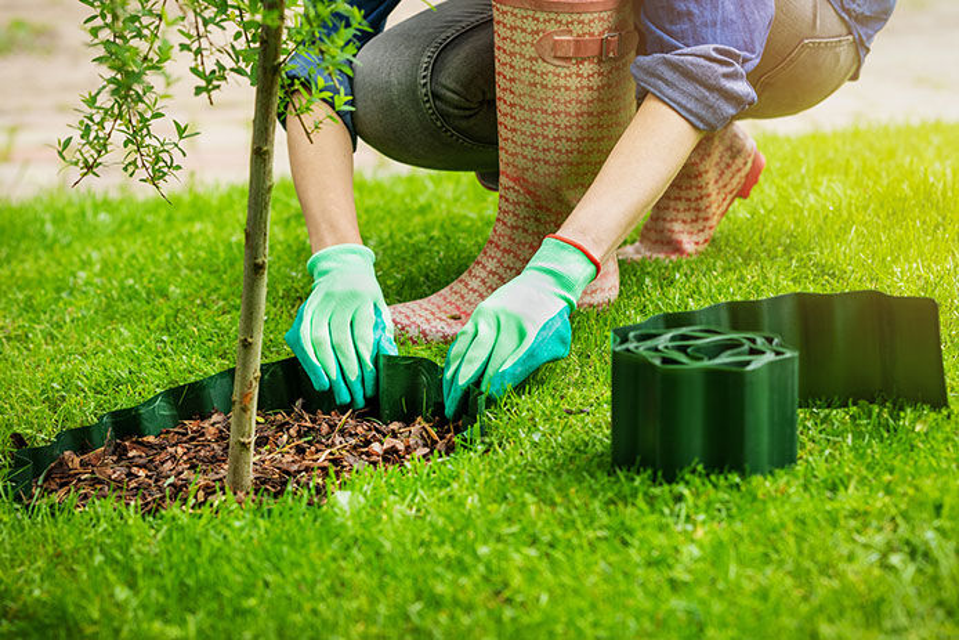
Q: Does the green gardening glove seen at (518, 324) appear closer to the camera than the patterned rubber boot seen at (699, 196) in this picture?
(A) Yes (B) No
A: A
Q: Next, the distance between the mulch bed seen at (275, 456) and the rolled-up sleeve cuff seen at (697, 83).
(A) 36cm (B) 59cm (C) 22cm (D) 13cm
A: B
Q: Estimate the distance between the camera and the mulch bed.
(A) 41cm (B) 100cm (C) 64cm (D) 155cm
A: D
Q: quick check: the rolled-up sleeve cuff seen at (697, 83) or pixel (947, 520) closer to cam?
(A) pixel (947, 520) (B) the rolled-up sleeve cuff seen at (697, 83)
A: A
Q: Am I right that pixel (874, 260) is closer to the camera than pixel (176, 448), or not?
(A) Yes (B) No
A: B
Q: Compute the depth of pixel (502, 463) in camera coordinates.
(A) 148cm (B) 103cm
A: A
